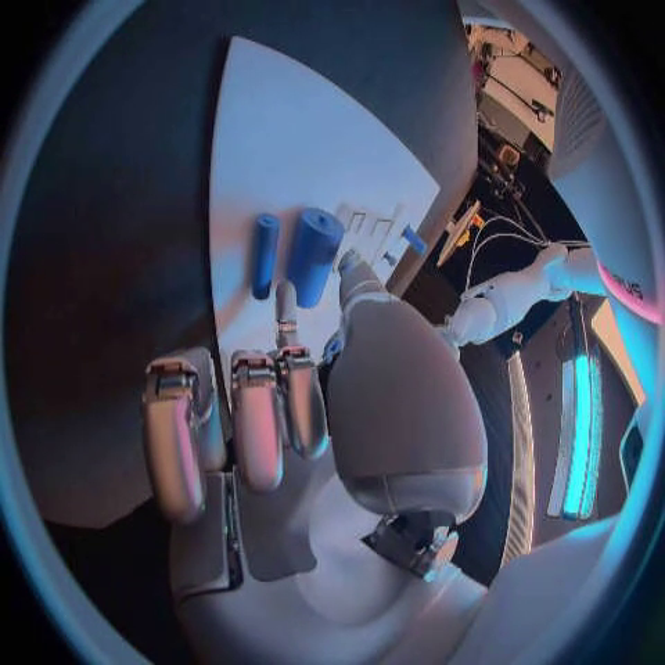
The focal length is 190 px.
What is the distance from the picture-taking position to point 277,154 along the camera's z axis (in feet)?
0.282

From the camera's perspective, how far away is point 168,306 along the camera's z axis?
0.315 ft

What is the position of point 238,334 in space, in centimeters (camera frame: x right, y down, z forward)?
(-8.3, 0.3, 16.2)

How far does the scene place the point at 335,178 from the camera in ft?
0.412

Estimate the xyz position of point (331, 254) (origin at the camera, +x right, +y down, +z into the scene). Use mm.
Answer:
(2, -44, 128)

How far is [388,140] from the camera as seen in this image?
0.427 feet

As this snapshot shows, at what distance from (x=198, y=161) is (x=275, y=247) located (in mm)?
61

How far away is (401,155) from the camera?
155mm

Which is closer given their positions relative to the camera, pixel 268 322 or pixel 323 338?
pixel 268 322

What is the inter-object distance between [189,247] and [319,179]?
0.094 metres

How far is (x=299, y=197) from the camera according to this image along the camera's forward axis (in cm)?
11.7

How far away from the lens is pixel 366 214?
15.8cm

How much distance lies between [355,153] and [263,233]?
0.090m

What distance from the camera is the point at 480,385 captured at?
4.970 ft

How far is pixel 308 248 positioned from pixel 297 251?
12mm

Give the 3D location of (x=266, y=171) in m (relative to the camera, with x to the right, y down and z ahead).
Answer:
(-0.036, -0.074, 0.089)

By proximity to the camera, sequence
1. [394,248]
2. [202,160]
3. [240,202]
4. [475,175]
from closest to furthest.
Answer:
[202,160] → [240,202] → [394,248] → [475,175]

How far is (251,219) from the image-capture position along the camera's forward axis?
0.336 ft

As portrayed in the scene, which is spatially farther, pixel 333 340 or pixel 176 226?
pixel 333 340

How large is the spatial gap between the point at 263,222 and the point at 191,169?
48mm

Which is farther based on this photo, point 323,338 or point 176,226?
point 323,338

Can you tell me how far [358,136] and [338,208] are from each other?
2.06 inches

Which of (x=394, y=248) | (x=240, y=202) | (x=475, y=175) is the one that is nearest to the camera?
(x=240, y=202)
